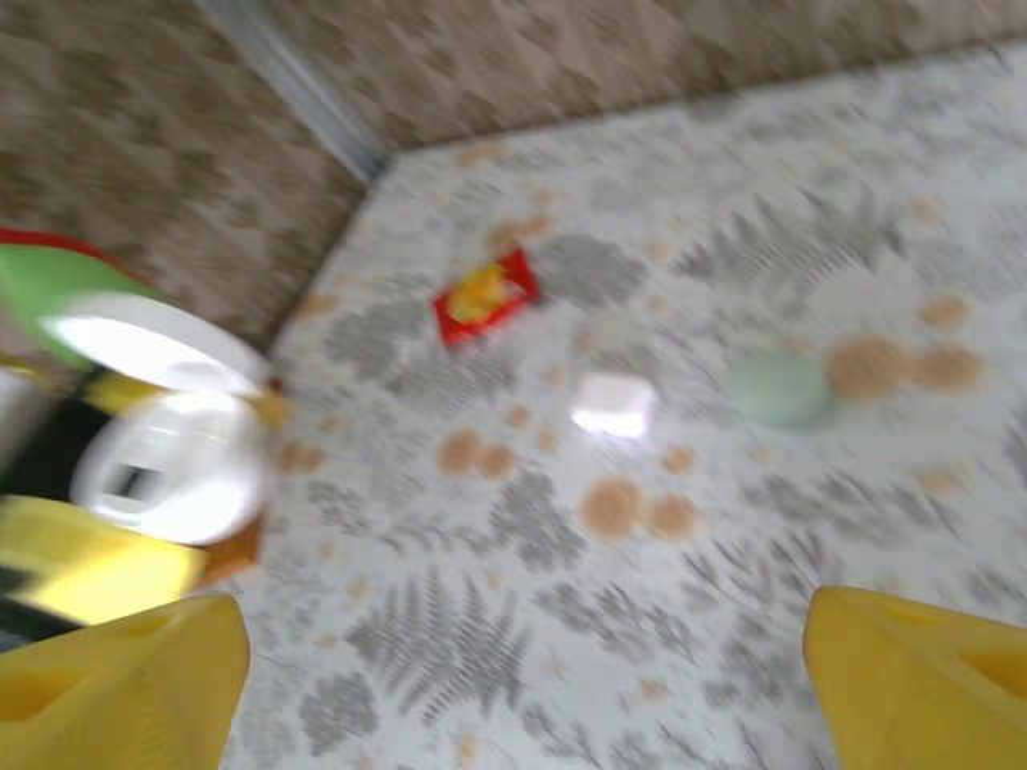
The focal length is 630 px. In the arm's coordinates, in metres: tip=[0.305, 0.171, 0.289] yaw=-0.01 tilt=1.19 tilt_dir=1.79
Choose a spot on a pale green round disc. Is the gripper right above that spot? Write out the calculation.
Pale green round disc: pixel (782, 389)
Where the gripper would land: below the image
Gap right in the image ≈ 0.038 m
Gap up in the image ≈ 0.195 m
Image right, in the arm's axes = (cos(yaw), sin(yaw)) = (cos(-0.01), sin(-0.01)) = (1.000, -0.010)
Image up, in the arm's axes = (-sin(yaw), cos(yaw)) = (0.010, 1.000)
Move = gap right × image right + gap up × image up = 0.038 × (1.000, -0.010) + 0.195 × (0.010, 1.000) = (0.040, 0.195) m
Target = tip + move = (0.305, 0.171) + (0.040, 0.195) = (0.345, 0.366) m
Length of the move = √(0.040² + 0.195²) = 0.199 m
Lined up (within 0.02 m)? 0.199 ≥ 0.02, so no
